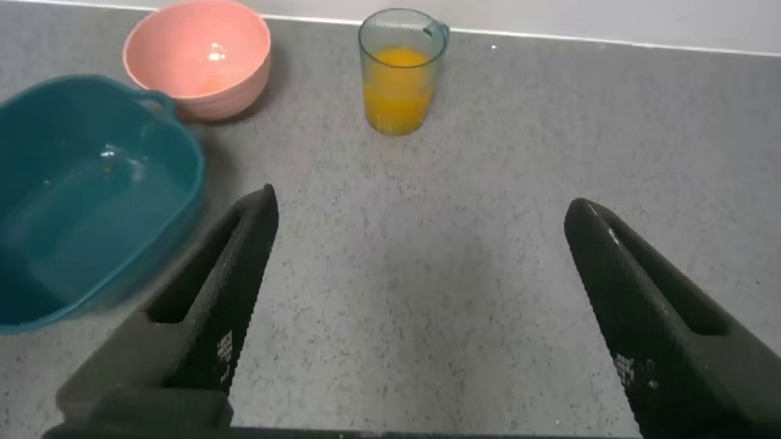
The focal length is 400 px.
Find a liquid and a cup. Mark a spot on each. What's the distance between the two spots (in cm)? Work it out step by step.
Liquid: pixel (397, 87), depth ≈ 38.3 cm
Cup: pixel (403, 37), depth ≈ 41.6 cm
Difference in the image plane ≈ 6.5 cm
Depth difference = 41.6 - 38.3 = 3.3 cm
Total distance = √(difference in the image plane² + depth difference²) = √(6.5² + 3.3²) = 7.3 cm
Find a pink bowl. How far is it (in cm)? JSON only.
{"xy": [197, 55], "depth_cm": 46.4}
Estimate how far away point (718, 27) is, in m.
0.52
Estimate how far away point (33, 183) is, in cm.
39.1
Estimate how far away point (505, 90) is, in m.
0.50
